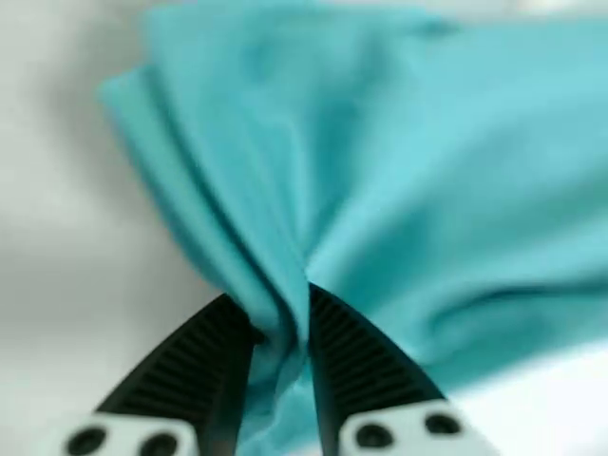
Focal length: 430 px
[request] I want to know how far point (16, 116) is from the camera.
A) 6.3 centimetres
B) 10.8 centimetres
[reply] B) 10.8 centimetres
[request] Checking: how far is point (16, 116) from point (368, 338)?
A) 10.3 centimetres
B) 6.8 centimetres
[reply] A) 10.3 centimetres
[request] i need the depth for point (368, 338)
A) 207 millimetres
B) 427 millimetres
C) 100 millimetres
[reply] C) 100 millimetres
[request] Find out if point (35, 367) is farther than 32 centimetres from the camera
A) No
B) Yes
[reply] A) No
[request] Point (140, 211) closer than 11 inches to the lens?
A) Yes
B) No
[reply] A) Yes
